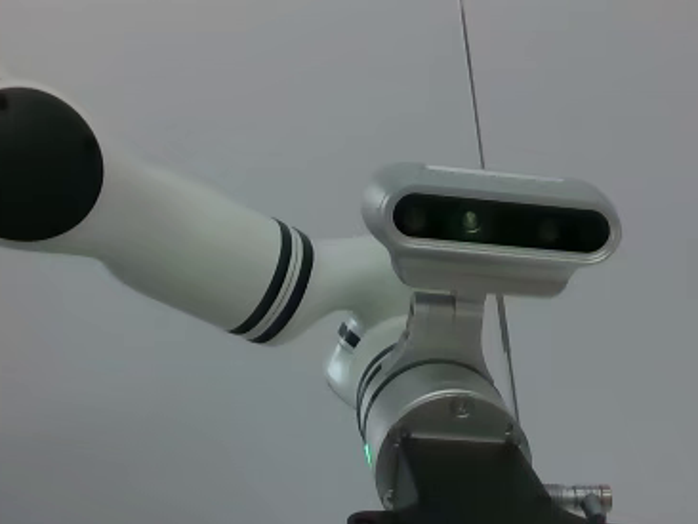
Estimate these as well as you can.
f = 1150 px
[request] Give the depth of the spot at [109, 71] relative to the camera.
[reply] From where the picture was taken, the spot at [109, 71] is about 82.1cm away.
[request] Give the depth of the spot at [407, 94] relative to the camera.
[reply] From where the picture was taken, the spot at [407, 94] is about 82.1cm away.
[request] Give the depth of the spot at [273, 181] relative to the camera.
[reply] From where the picture was taken, the spot at [273, 181] is about 82.5cm away.
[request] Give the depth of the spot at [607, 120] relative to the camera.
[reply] From where the picture was taken, the spot at [607, 120] is about 82.2cm away.
